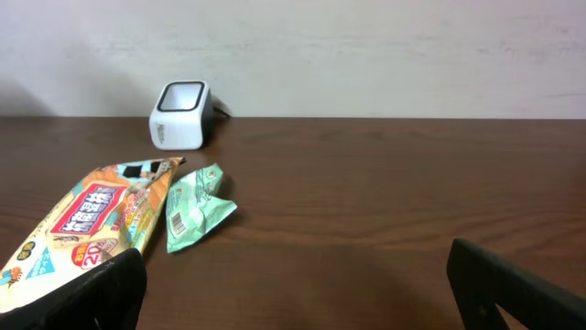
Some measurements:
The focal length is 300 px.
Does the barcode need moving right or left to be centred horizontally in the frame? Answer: right
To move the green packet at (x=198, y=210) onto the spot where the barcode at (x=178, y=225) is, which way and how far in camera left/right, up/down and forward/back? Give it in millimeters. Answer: left: 21 mm; down: 16 mm; back: 2 mm
